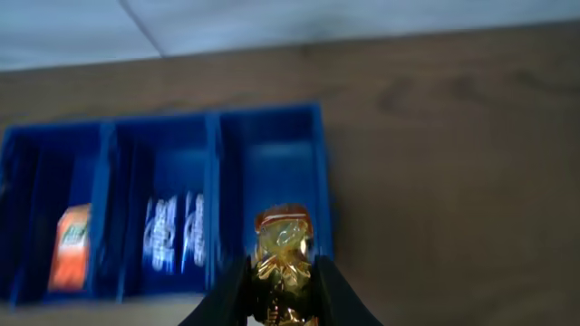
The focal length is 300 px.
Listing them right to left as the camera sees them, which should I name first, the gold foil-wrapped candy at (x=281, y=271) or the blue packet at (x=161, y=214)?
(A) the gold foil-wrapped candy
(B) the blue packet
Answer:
(A)
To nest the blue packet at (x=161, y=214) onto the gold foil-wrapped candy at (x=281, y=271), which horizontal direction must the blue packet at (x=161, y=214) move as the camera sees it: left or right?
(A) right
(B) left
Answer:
(A)
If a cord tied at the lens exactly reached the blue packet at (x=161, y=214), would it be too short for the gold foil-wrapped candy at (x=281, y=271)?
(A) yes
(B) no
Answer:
(B)
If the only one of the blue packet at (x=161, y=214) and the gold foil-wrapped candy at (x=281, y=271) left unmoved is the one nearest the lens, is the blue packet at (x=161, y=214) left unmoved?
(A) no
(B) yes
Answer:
(A)
